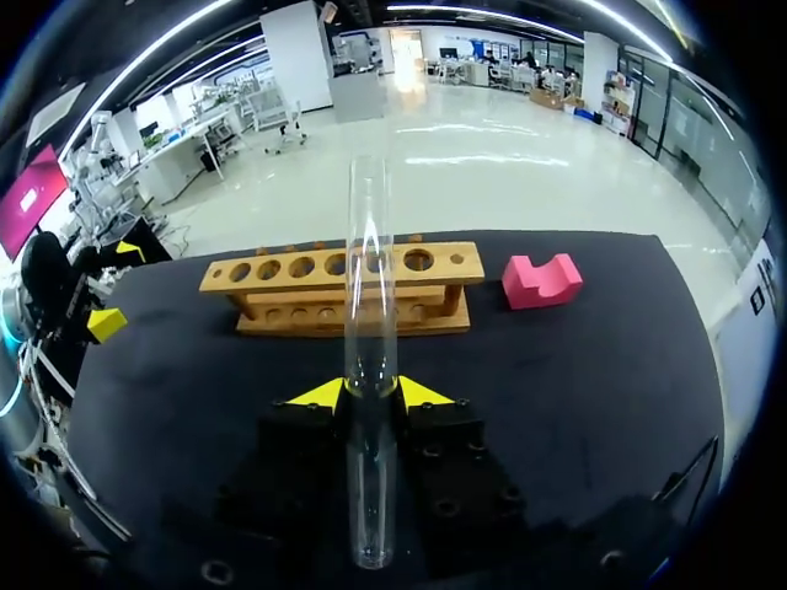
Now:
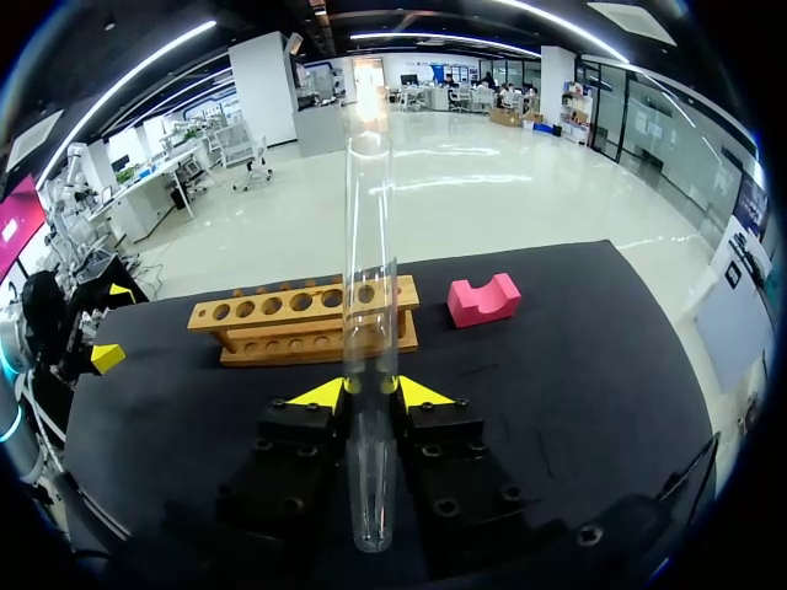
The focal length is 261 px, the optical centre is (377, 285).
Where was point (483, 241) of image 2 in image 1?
[520, 221]
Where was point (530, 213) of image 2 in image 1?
[568, 198]
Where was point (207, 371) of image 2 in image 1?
[221, 339]
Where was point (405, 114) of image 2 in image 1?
[443, 87]
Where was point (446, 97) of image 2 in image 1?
[487, 73]
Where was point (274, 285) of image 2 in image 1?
[307, 244]
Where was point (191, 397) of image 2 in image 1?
[201, 368]
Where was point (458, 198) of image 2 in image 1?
[496, 174]
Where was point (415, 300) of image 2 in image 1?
[478, 273]
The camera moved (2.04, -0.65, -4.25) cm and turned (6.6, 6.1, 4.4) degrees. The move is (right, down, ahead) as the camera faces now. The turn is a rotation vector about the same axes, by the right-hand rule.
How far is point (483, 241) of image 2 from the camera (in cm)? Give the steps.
Same point in image 1: (520, 221)
Lens distortion: too large to triangulate
Depth ≈ 176.4 cm
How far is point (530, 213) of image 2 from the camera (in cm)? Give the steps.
Same point in image 1: (568, 198)
Lens distortion: too large to triangulate
Depth ≈ 200.3 cm
